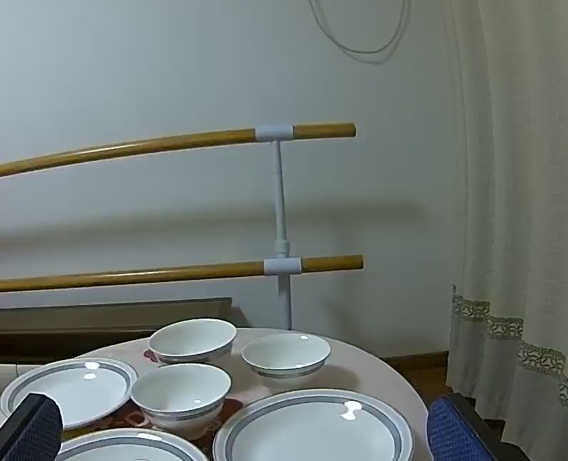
Q1. Tell me the distance from the viewpoint to the spot at (338,231).
A1. ~6.1 ft

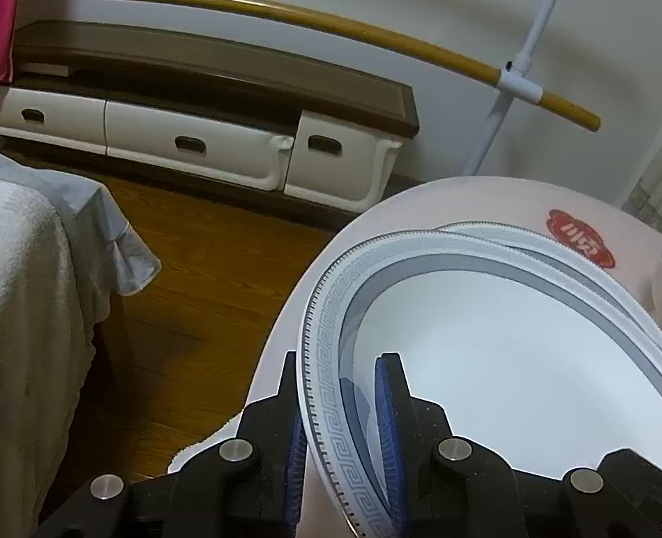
Q2. Tell me the distance from the viewpoint to the spot at (367,153).
A2. ~3.9 ft

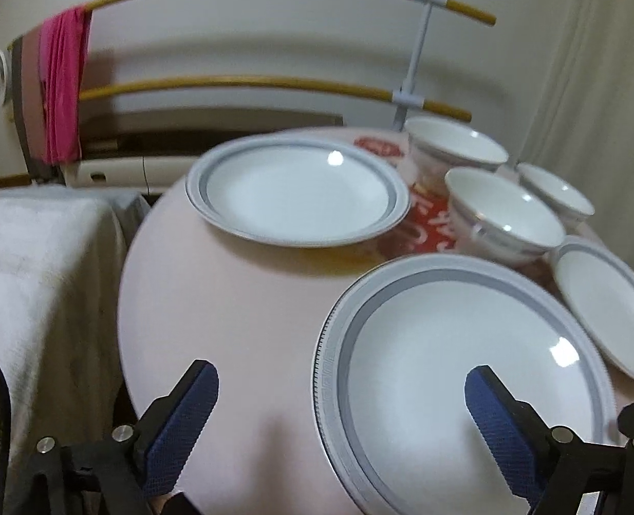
Q3. Tell me the distance from the viewpoint to the spot at (424,223).
A3. ~1.0 ft

